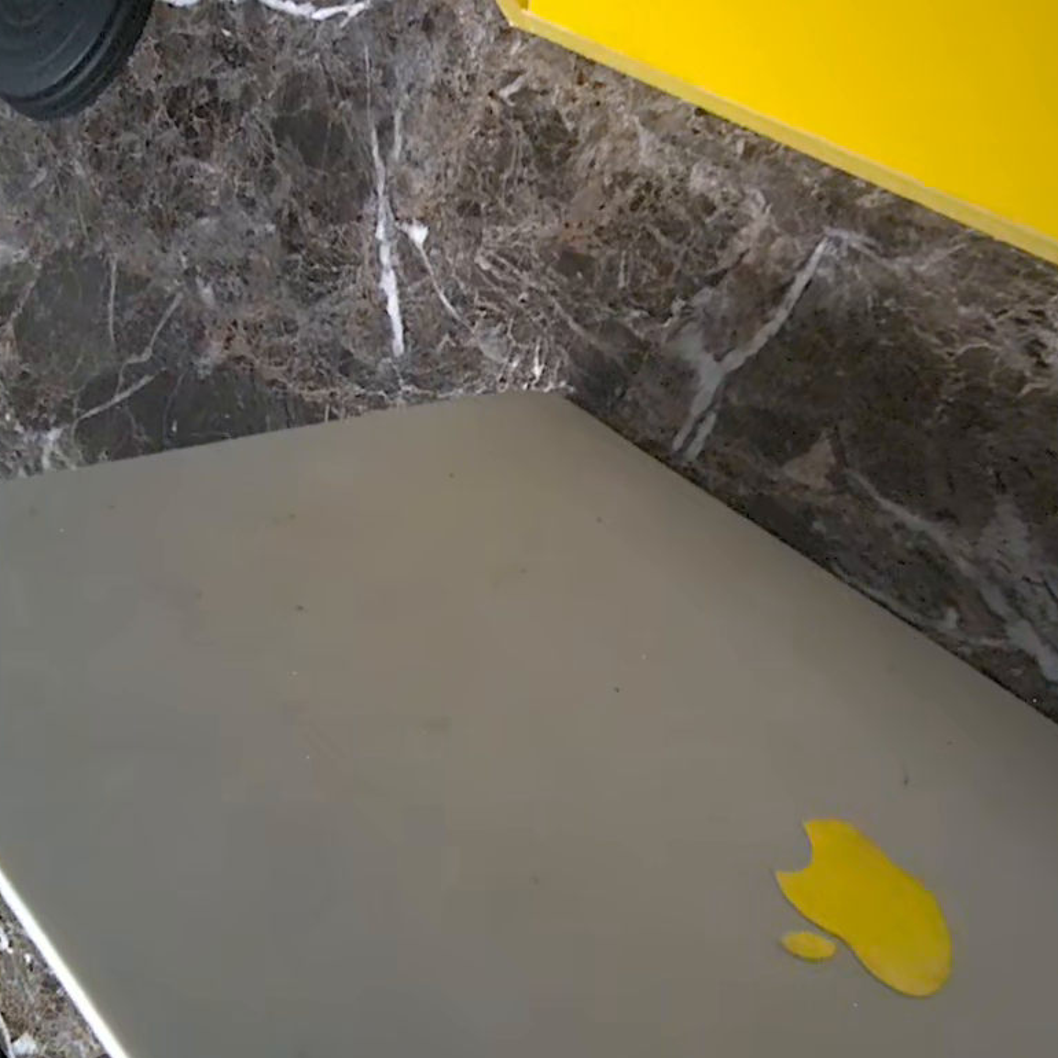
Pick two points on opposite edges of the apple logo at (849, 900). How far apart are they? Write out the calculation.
True span ≈ 2.9 cm
Edges: (778, 875), (949, 935)
Span in pixels = √((949 − 778)² + (935 − 875)²) = 181 px
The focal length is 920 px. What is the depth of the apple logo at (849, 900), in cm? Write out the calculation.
Distance = focal length × true span ÷ span in pixels = 920 × 2.9 ÷ 181 = 14.7 cm
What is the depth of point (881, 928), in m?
0.142
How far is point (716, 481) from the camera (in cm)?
27.9
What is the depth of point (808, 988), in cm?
12.6
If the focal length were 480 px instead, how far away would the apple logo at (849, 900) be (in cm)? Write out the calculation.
Distance = focal length × true span ÷ span in pixels = 480 × 2.9 ÷ 181 = 7.7 cm
